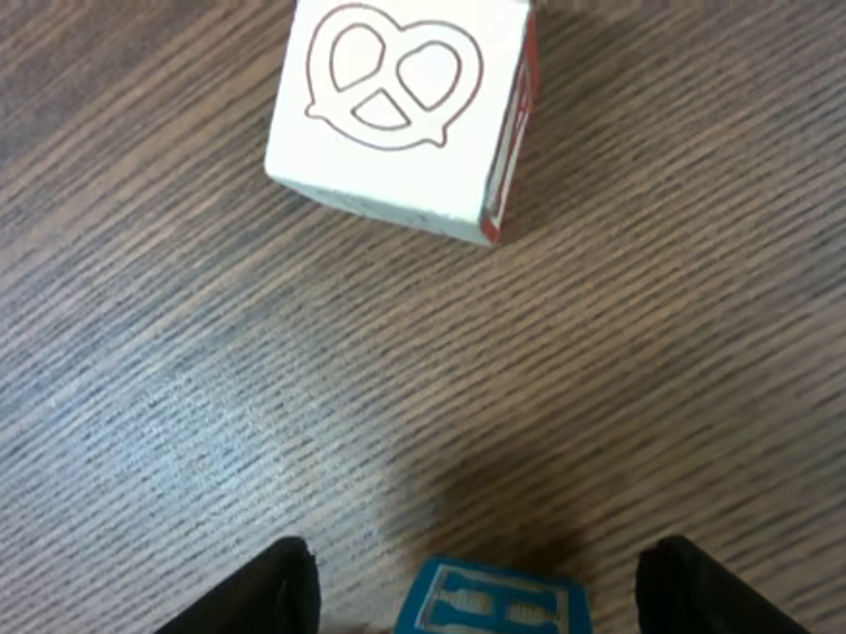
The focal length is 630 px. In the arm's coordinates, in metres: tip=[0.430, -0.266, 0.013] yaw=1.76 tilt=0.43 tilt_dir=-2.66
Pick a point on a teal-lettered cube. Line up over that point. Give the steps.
Teal-lettered cube: pixel (496, 623)
Where the gripper would land: (496, 526)
Gap right in the image: about 0.002 m
Gap up in the image: about -0.009 m
Image right, in the arm's axes = (cos(yaw), sin(yaw)) = (cos(1.76), sin(1.76)) = (-0.188, 0.982)
Image up, in the arm's axes = (-sin(yaw), cos(yaw)) = (-0.982, -0.188)
Move = gap right * image right + gap up * image up = 0.002 * (-0.188, 0.982) + (-0.009) * (-0.982, -0.188) = (0.008, 0.004) m
New position = tip + move = (0.430, -0.266) + (0.008, 0.004) = (0.438, -0.262) m
Length of the move = sqrt(0.008^2 + 0.004^2) = 0.009 m
Lined up already (within 0.02 m)? 0.009 < 0.02, so yes
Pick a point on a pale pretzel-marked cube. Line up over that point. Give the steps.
Pale pretzel-marked cube: pixel (405, 93)
Where the gripper would land: (496, 526)
Gap right in the image: about -0.009 m
Gap up in the image: about 0.067 m
Image right, in the arm's axes = (cos(yaw), sin(yaw)) = (cos(1.76), sin(1.76)) = (-0.188, 0.982)
Image up, in the arm's axes = (-sin(yaw), cos(yaw)) = (-0.982, -0.188)
Move = gap right * image right + gap up * image up = -0.009 * (-0.188, 0.982) + 0.067 * (-0.982, -0.188) = (-0.064, -0.021) m
New position = tip + move = (0.430, -0.266) + (-0.064, -0.021) = (0.366, -0.287) m
Length of the move = sqrt((-0.064)^2 + (-0.021)^2) = 0.067 m
Lined up already (within 0.02 m)? 0.067 >= 0.02, so no
